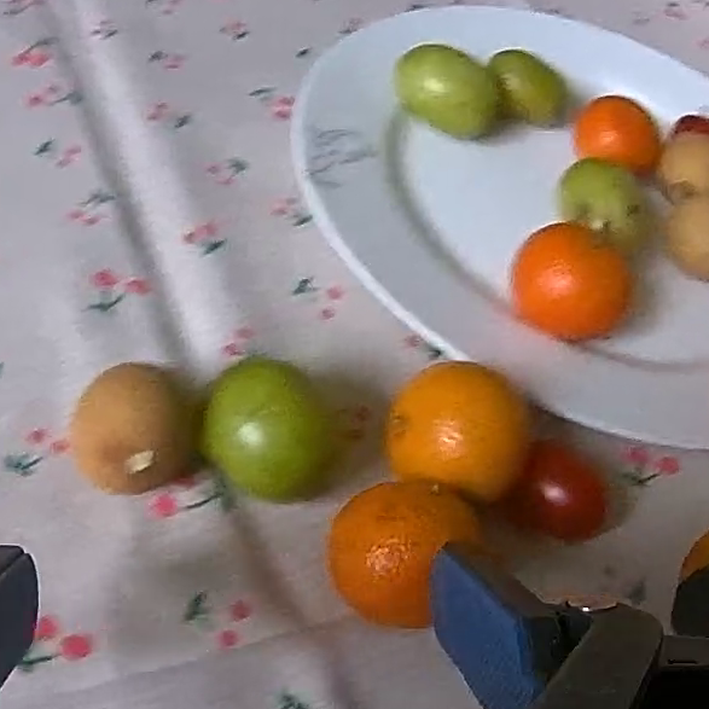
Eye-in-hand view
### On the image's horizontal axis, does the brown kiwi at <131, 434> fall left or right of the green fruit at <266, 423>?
left

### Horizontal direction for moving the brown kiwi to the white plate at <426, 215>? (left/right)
right

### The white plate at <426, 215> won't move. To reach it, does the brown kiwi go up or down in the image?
up

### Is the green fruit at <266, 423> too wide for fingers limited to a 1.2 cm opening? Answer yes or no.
Yes.

